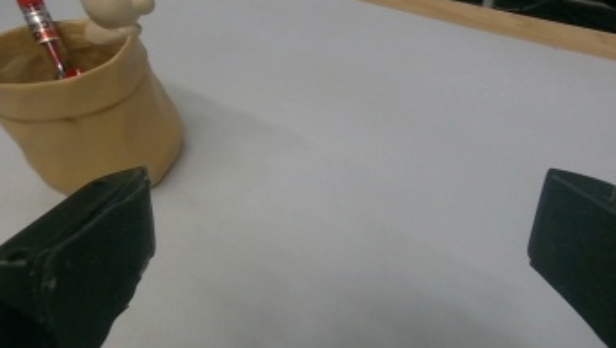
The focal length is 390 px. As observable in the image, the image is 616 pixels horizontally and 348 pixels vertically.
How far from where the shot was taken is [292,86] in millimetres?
288

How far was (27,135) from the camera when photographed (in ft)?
0.588

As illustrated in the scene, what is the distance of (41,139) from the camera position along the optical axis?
0.588 ft

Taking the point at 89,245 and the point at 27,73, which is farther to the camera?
the point at 27,73

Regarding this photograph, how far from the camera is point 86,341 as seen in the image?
0.207ft

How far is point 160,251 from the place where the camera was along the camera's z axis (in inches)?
7.65

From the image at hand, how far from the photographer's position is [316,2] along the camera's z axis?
388 millimetres

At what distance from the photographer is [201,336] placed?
0.166 m

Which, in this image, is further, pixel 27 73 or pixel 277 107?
pixel 277 107

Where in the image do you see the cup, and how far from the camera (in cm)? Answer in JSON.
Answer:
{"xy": [77, 112], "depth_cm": 17.1}

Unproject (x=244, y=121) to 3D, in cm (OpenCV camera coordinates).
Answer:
(-4.4, -3.6, 26.2)

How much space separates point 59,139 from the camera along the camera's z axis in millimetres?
179

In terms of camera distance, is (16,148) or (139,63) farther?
(16,148)

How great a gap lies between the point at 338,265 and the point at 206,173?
0.097 metres

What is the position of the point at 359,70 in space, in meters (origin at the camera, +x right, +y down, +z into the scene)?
(0.040, -0.082, 0.302)

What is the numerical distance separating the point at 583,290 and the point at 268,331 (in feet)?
0.403

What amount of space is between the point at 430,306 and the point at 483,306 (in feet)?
0.077

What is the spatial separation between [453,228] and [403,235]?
27 millimetres
